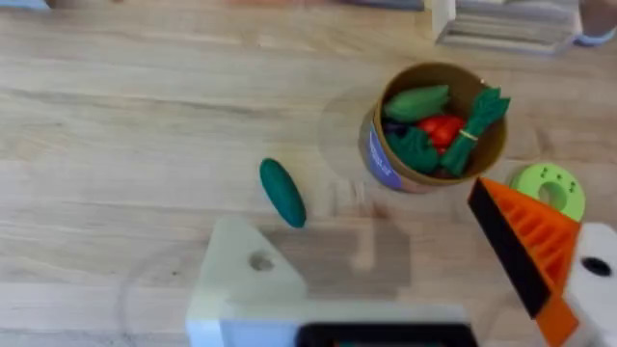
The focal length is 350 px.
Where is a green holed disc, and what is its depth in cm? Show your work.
Pixel: (545, 181)
Endpoints: (523, 170), (584, 202)
Size in the image = sqrt((584 - 523)^2 + (202 - 170)^2) = 69 px
True size: about 8.4 cm
Depth = focal length * true size / size in the image = 350 * 8.4 / 69 = 42.6 cm
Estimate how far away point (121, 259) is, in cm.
39.8
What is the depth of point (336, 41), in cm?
49.2
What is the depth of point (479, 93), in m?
0.387
